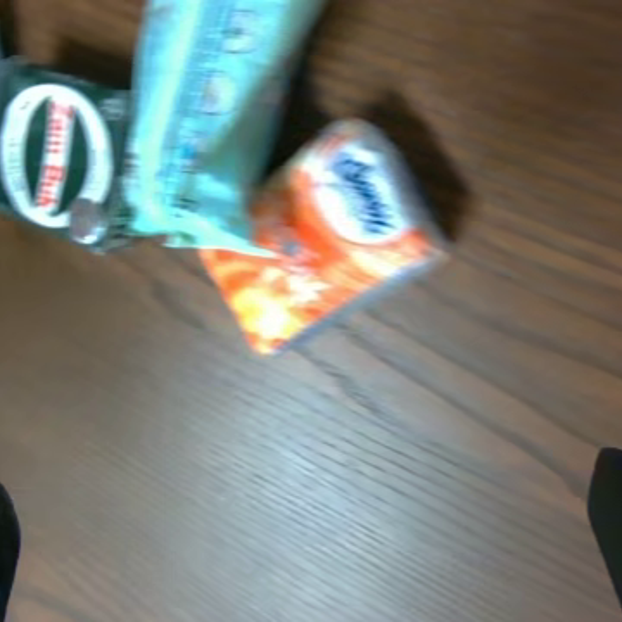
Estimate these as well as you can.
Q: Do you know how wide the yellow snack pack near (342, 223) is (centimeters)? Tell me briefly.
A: The breadth of the yellow snack pack near (342, 223) is about 4.8 centimeters.
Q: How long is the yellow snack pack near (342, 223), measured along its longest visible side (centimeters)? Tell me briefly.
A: The longest measurement of the yellow snack pack near (342, 223) is around 7.6 centimeters.
